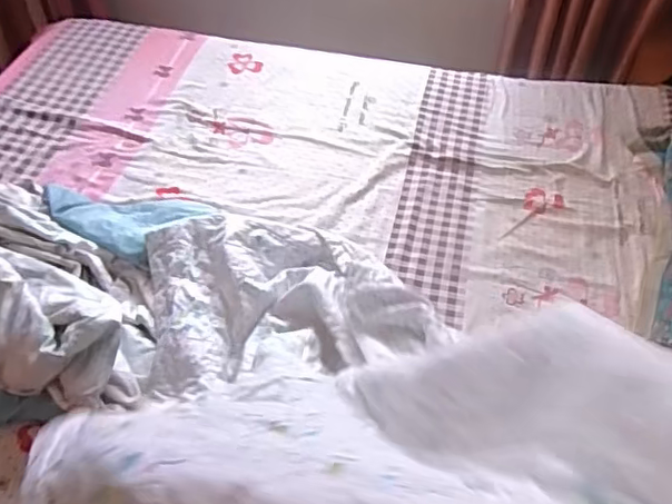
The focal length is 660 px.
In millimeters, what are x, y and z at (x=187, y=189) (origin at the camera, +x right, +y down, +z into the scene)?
(-335, -139, 1532)

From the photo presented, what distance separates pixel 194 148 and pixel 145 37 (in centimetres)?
55.5

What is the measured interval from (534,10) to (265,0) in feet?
3.138

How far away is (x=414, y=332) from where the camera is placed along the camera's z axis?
38.41 inches

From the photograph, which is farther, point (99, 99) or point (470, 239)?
point (99, 99)

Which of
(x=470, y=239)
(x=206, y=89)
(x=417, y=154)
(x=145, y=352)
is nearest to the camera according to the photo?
(x=145, y=352)

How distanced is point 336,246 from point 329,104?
57.9 cm

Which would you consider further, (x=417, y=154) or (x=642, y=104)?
(x=642, y=104)

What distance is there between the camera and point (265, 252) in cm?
132.0

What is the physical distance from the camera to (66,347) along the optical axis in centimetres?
106.4

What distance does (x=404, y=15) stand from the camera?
2.442 m

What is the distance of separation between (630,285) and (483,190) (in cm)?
40.3

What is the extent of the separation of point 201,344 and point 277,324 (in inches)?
5.47

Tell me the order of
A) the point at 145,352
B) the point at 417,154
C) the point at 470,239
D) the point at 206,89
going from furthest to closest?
1. the point at 206,89
2. the point at 417,154
3. the point at 470,239
4. the point at 145,352

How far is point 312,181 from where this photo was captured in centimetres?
157.6

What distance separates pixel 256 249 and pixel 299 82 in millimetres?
710

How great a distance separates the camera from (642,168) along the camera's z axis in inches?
64.24

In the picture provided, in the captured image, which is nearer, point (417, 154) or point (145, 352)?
point (145, 352)

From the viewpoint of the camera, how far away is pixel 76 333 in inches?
42.30

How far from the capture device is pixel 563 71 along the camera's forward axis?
2371 millimetres

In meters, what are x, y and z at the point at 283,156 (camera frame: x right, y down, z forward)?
(-0.127, -0.232, 1.646)

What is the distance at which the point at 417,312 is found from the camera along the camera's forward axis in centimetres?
96.6

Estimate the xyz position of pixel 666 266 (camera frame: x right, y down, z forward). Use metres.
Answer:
(0.709, 0.031, 1.381)
